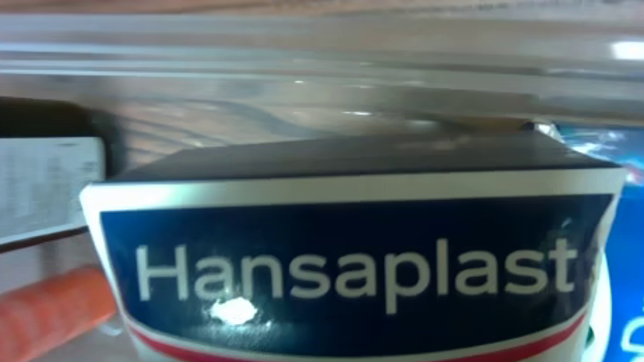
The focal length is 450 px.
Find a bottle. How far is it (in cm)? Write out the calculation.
Position in the image: (11, 153)
Endpoints: (18, 98), (18, 246)
Span in pixels = 246 − 98 = 148 px
Real span ≈ 5.4 cm
Depth = focal length × real span ÷ span in pixels = 450 × 5.4 ÷ 148 = 16.4 cm
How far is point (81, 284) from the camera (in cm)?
20.1
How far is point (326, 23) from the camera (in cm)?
16.7
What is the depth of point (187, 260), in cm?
6.1
